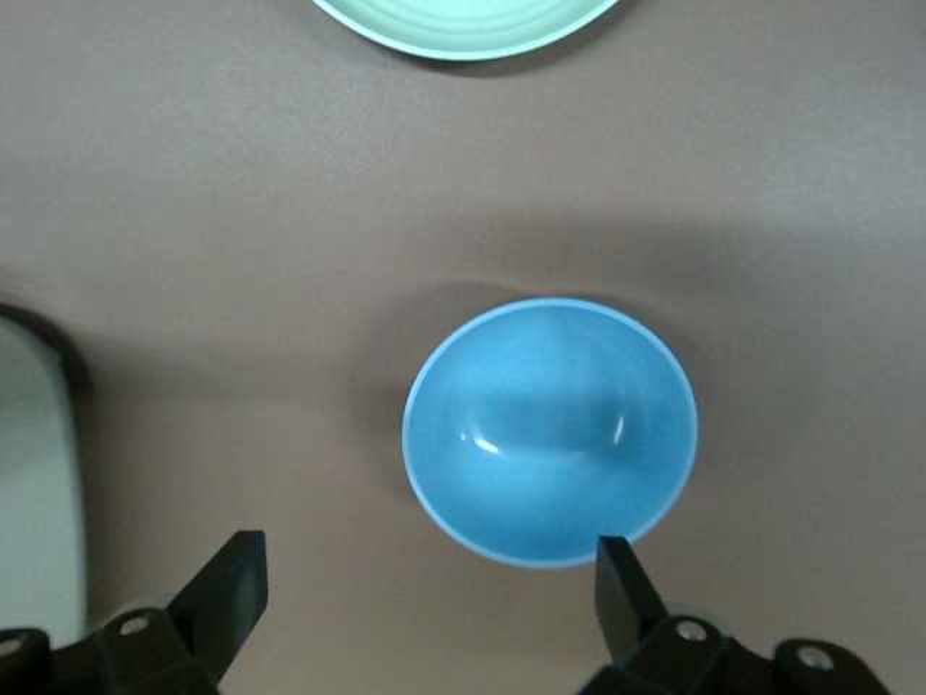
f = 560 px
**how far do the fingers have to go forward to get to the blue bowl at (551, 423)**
14.4 cm

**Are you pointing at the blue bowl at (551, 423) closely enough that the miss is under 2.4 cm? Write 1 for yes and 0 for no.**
0

